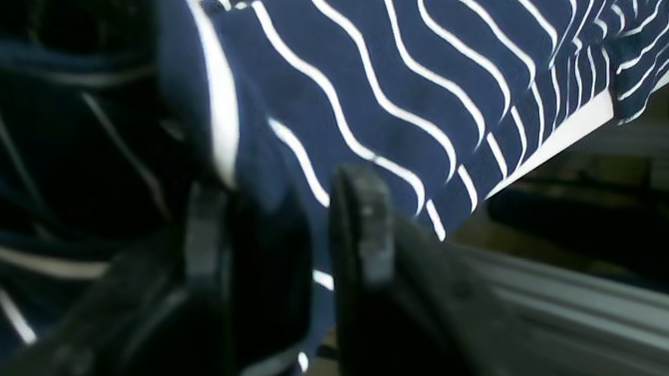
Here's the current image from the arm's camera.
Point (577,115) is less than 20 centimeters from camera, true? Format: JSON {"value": false}
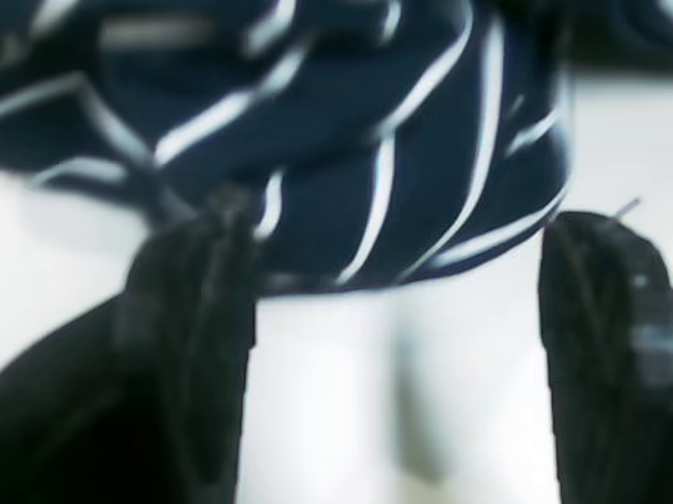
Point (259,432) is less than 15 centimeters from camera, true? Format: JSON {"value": false}
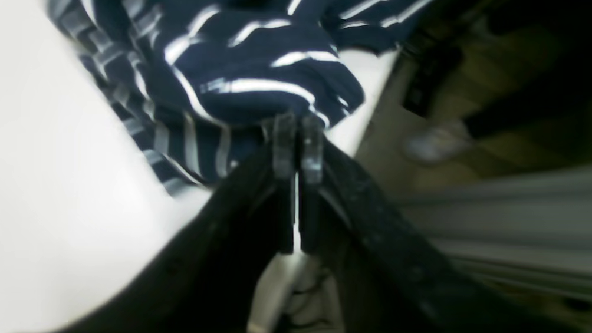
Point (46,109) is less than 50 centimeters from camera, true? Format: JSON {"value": true}
